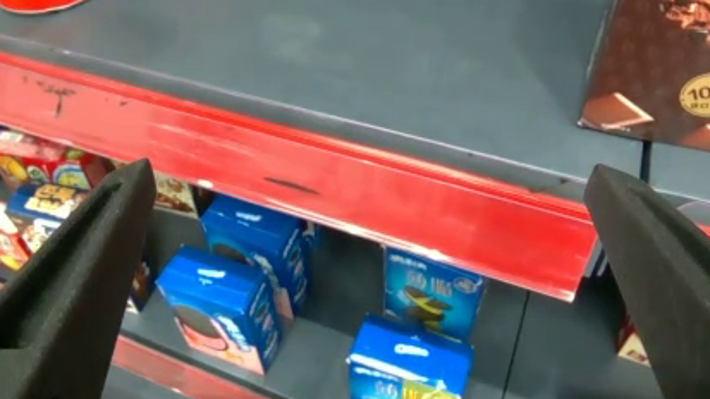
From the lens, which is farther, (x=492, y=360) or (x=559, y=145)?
(x=492, y=360)

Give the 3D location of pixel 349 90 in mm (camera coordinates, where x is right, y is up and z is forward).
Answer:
(-3, 50, 256)

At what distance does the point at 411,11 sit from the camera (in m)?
0.295

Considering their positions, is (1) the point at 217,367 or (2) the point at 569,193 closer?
(2) the point at 569,193

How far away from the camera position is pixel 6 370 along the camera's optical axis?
2.74 inches

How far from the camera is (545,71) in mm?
257

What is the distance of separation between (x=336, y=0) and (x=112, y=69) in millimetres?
123

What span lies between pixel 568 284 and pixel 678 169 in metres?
0.060

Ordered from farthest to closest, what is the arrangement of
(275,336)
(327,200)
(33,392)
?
(275,336)
(327,200)
(33,392)

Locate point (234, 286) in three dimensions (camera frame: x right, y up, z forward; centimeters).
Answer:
(-11.3, -8.1, 52.2)

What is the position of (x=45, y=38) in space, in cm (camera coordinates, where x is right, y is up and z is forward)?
(-16.7, 8.6, 29.4)

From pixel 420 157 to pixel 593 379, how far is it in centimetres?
45.0

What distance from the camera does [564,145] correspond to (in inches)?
8.91

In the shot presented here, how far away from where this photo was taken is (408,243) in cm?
25.0

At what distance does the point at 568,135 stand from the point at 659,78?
0.039m

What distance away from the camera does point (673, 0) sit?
7.17 inches

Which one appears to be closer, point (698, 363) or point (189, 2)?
point (698, 363)

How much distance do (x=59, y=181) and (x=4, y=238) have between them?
0.096 meters

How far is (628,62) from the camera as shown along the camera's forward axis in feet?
0.667

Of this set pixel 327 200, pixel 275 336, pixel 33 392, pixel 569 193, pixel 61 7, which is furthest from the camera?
pixel 275 336

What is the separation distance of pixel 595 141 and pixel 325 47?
0.133 metres

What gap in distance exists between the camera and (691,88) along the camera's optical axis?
7.92 inches

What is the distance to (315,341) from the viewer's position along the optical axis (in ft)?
2.008
